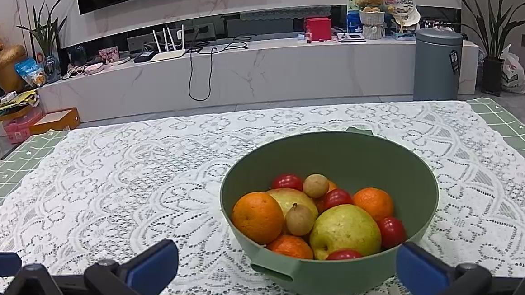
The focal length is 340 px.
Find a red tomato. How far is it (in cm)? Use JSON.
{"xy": [287, 180], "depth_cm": 37.2}
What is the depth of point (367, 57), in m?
1.75
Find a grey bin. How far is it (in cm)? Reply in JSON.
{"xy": [437, 58], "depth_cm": 150.1}
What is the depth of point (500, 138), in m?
0.51
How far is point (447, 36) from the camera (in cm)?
145.3
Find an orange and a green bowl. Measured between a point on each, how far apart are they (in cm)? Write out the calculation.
Orange: at (257, 214), depth ≈ 27.7 cm
Green bowl: at (357, 159), depth ≈ 38.3 cm
Difference in the image plane ≈ 11.5 cm
Depth difference = 38.3 - 27.7 = 10.6 cm
Distance = √(difference in the image plane² + depth difference²) = √(11.5² + 10.6²) = 15.6 cm
